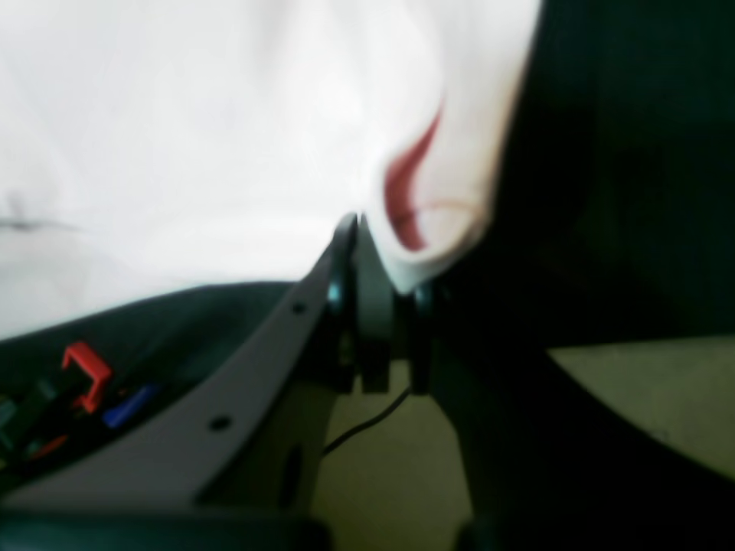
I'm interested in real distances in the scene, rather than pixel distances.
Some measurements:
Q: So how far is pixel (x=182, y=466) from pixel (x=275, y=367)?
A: 2cm
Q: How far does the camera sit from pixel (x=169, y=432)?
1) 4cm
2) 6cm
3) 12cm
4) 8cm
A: 2
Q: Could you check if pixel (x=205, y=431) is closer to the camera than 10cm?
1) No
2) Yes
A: 2
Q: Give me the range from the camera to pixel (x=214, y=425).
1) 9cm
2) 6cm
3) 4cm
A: 2
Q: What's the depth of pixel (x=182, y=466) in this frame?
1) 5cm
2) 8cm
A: 1
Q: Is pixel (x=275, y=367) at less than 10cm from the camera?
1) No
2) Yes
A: 2
